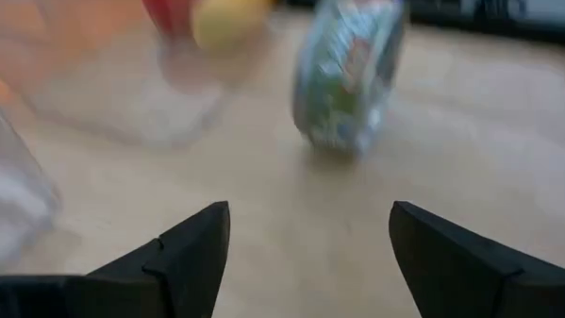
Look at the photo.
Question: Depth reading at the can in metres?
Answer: 0.149 metres

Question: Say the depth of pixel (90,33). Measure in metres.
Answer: 0.288 metres

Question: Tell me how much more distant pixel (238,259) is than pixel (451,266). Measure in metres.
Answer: 0.084 metres

